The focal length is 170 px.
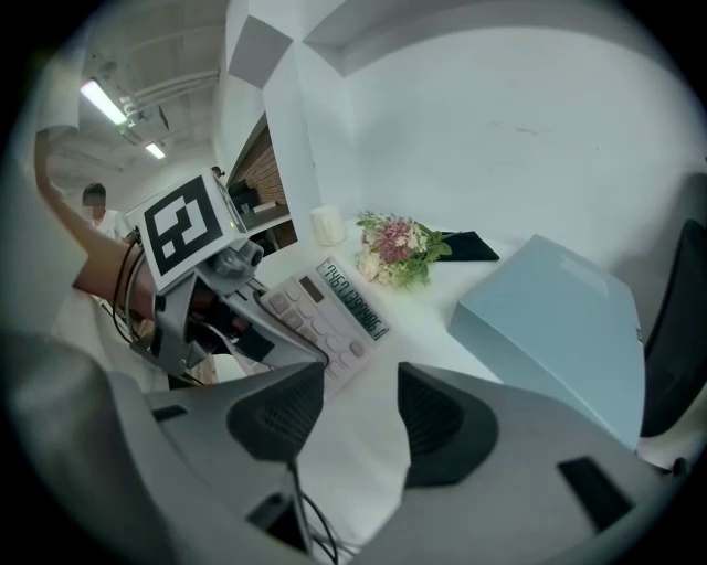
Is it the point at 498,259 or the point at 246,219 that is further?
the point at 246,219

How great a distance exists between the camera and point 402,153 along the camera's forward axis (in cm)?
45.6

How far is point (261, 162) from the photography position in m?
1.369

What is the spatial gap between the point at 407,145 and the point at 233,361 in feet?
2.233

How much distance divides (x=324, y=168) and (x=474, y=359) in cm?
68.8

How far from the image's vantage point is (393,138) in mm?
443

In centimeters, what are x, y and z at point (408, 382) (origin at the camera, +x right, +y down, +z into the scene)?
(2.7, 5.6, 8.1)

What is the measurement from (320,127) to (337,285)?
2.105ft

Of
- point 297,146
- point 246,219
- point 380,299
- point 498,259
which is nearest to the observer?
point 380,299

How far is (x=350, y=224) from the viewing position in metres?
0.575

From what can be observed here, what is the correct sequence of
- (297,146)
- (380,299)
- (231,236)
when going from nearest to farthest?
(231,236) → (380,299) → (297,146)

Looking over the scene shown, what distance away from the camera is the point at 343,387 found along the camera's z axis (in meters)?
0.160

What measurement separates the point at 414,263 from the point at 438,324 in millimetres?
107

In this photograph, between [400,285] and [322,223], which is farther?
[322,223]

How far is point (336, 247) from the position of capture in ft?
1.421

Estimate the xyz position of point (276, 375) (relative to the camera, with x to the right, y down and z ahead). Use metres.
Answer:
(-0.040, 0.047, 0.071)

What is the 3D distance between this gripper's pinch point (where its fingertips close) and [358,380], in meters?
0.081

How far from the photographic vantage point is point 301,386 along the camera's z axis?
7.3cm

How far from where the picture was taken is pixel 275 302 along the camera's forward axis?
0.456 ft

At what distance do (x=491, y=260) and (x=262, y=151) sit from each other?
1.954 m

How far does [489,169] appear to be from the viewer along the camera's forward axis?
12.09 inches

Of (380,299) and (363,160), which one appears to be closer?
(380,299)

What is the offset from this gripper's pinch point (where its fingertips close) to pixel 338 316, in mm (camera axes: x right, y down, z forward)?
(-12, -19, 47)

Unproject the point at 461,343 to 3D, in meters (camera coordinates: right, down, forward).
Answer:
(0.122, 0.076, 0.172)

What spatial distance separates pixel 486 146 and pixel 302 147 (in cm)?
60.6

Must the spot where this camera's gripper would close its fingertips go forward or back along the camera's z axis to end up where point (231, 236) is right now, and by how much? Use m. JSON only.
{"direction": "back", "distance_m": 0.022}

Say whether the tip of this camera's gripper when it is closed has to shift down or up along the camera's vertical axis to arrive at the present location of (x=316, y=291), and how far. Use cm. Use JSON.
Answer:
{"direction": "up", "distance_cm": 4.2}
